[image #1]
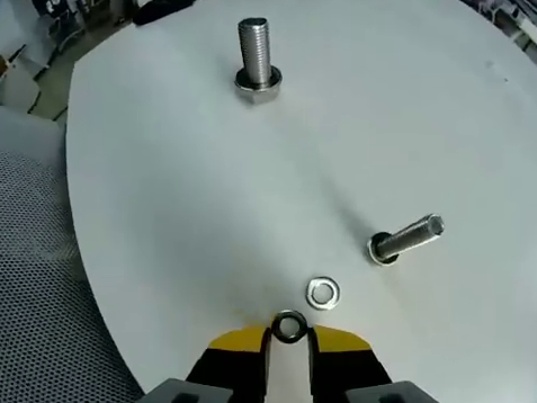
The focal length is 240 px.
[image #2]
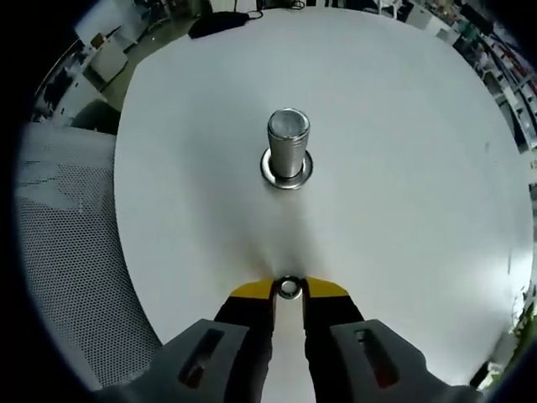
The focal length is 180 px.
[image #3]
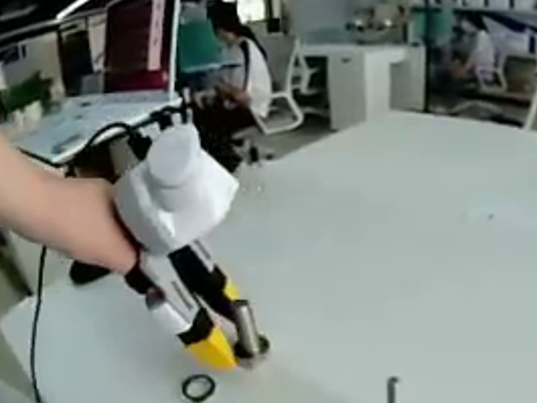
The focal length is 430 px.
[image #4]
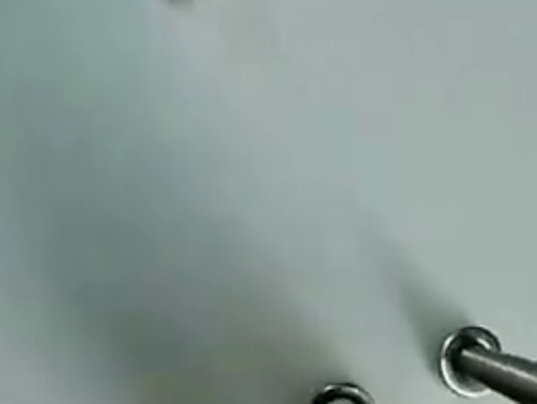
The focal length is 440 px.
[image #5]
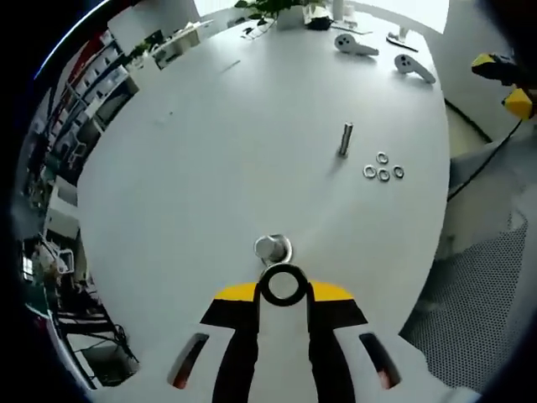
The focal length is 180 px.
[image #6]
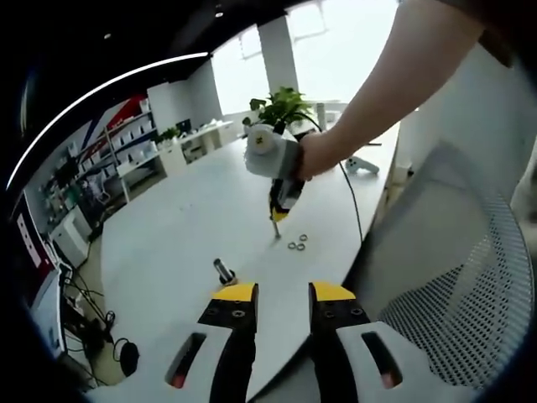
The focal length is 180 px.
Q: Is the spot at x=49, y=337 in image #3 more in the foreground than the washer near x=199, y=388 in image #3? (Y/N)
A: N
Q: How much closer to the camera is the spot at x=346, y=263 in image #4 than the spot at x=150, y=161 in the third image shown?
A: 0.154m
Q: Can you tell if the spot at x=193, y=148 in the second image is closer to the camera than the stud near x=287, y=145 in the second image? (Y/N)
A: N
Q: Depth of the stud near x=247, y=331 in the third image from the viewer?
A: Approx. 0.369m
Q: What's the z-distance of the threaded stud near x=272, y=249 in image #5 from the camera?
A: Approx. 0.135m
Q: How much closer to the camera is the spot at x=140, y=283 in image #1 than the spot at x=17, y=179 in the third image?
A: 0.117m
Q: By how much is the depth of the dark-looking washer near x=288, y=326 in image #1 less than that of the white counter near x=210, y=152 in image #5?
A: 0.144m
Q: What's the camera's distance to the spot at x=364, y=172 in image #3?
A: Approx. 0.792m
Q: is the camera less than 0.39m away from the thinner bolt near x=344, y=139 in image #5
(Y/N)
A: Y
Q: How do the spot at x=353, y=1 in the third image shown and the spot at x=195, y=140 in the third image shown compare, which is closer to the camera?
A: The spot at x=195, y=140 in the third image shown
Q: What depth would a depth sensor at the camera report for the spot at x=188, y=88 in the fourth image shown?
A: Approx. 0.132m
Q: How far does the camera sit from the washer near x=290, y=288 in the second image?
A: Approx. 0.121m
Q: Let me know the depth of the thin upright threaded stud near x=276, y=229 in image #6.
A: Approx. 0.410m
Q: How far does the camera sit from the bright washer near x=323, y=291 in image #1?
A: Approx. 0.124m
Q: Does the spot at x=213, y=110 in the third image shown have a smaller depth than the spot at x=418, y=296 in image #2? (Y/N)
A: N
